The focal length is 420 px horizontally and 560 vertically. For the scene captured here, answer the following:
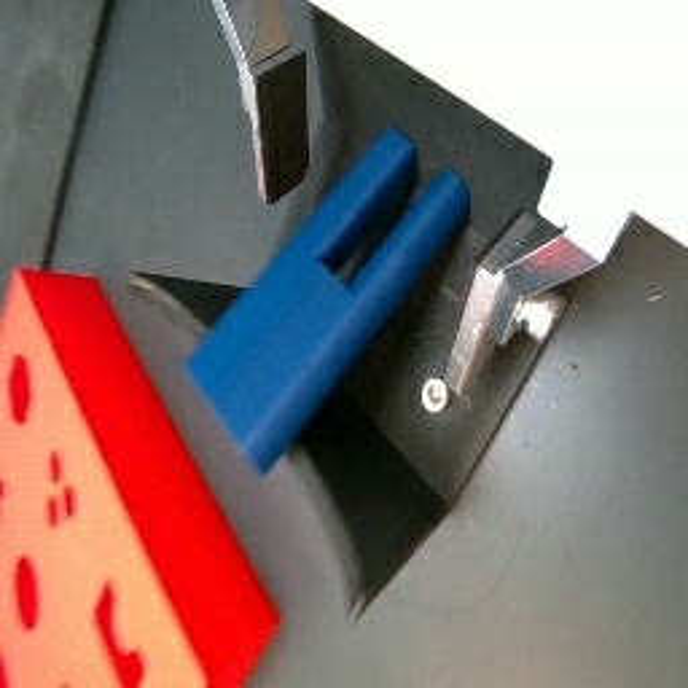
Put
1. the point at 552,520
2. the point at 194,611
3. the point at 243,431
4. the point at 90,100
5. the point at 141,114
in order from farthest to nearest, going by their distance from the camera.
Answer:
the point at 90,100 > the point at 141,114 > the point at 194,611 > the point at 552,520 > the point at 243,431

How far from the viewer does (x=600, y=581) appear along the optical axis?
14.1 centimetres

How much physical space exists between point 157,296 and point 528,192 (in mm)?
131

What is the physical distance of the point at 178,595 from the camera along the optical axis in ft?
0.629

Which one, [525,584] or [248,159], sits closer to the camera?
[525,584]

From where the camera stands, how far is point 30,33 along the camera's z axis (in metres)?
0.285

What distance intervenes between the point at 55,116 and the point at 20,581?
243mm

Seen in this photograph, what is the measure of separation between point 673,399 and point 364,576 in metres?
0.105

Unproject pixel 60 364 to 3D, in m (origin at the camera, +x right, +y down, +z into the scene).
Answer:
(-0.157, 0.007, 0.238)

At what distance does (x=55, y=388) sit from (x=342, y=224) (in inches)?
7.69

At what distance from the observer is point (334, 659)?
0.649 feet

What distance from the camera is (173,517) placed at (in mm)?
217

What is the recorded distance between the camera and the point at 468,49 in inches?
2.98

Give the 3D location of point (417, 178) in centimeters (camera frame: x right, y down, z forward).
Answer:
(3.2, -5.0, 16.5)

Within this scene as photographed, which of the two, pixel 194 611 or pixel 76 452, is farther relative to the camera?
pixel 76 452

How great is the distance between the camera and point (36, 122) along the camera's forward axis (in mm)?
304

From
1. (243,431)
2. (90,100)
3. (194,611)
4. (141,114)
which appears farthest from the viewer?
(90,100)

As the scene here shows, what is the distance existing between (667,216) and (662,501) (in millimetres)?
100

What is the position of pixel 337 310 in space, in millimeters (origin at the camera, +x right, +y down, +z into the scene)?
(0, -9, 135)

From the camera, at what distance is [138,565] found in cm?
19.8

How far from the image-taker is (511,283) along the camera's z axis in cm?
10.0

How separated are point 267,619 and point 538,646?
125mm

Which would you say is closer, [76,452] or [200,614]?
[200,614]
